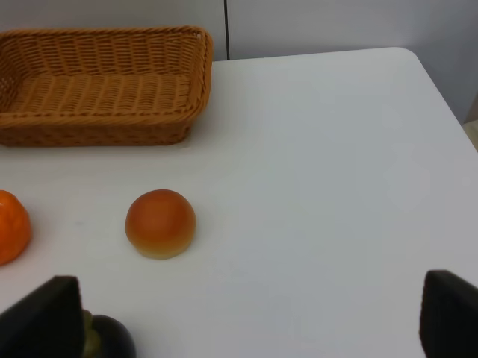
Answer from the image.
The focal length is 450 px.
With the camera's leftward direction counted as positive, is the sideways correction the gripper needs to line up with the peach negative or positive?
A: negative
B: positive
B: positive
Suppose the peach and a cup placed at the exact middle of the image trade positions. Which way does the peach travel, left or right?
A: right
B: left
A: right
